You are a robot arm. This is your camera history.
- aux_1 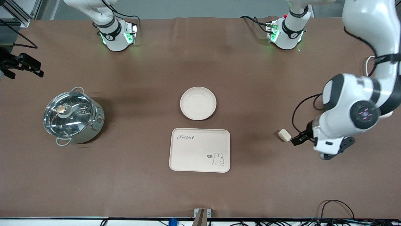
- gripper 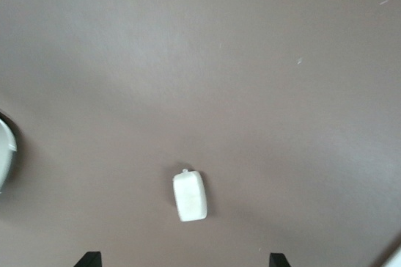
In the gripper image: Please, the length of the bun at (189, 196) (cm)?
6.8 cm.
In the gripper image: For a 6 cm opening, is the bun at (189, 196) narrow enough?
Yes.
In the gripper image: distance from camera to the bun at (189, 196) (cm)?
36.6 cm.
